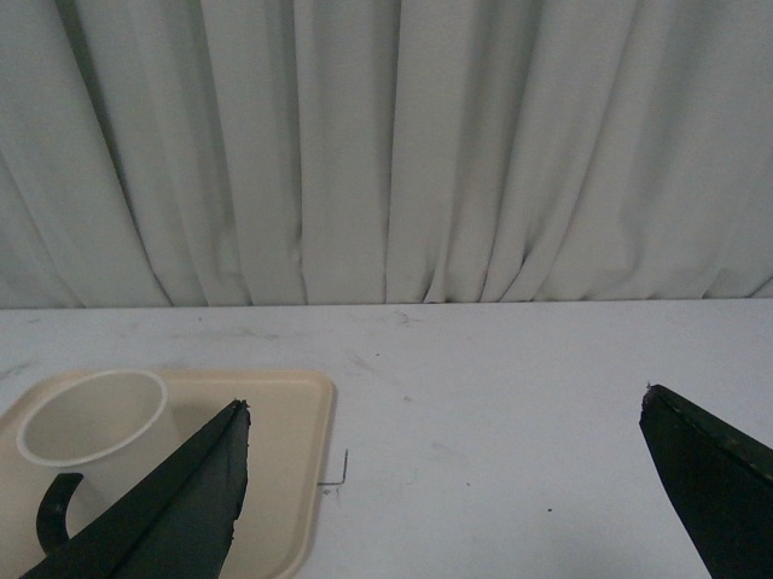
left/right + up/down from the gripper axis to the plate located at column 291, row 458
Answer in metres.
Left: 0.091 m; down: 0.260 m

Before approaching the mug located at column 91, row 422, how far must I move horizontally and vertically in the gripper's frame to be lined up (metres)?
Left: 0.235 m; down: 0.198 m

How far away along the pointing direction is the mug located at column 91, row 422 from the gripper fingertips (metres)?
Around 0.190 m

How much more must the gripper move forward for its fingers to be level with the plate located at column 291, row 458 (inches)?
Around 8.3 in

